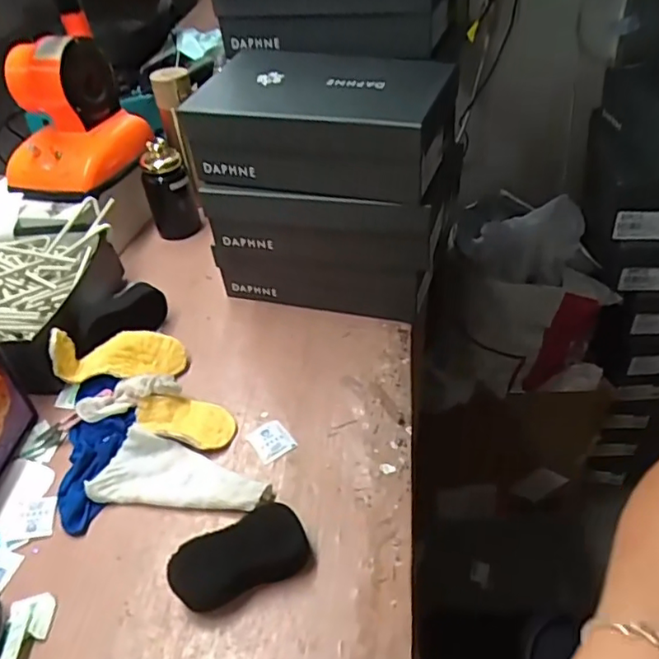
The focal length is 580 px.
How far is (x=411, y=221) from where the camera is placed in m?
0.671

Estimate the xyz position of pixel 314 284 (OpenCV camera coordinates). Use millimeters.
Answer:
(-21, -61, 793)

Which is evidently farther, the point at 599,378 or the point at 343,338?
the point at 599,378

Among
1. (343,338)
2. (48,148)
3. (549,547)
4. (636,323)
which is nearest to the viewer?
(343,338)

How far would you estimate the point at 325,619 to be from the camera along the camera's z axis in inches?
20.48

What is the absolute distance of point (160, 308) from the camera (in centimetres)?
81.4

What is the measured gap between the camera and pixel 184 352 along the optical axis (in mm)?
769

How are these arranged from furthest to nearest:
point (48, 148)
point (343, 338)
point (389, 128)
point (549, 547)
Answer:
1. point (549, 547)
2. point (48, 148)
3. point (343, 338)
4. point (389, 128)

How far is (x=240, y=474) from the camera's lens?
2.103 ft

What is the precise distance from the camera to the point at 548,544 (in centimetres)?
122.6

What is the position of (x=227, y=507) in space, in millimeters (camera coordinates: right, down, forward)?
(-105, 183, 604)

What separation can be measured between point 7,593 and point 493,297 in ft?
2.542

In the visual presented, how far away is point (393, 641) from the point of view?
49.9 centimetres

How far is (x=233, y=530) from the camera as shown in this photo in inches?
21.99

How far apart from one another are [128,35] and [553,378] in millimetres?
1030

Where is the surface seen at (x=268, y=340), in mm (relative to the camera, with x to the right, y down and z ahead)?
(-83, 15, 799)

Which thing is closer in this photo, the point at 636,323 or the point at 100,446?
the point at 100,446

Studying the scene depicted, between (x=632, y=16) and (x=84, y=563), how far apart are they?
1176 mm

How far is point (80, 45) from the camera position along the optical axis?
909 millimetres

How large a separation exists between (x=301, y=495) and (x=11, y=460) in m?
0.348

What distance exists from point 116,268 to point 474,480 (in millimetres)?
793

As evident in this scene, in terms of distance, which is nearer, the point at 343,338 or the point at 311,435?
the point at 311,435

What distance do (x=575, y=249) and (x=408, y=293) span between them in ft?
1.230
